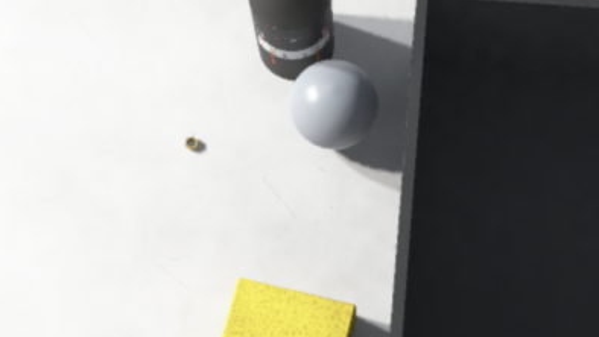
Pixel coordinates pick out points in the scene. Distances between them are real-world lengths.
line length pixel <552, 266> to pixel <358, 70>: 20 centimeters
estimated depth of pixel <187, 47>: 100 centimeters
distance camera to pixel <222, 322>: 93 centimeters
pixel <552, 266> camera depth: 92 centimeters
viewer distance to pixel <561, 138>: 95 centimeters
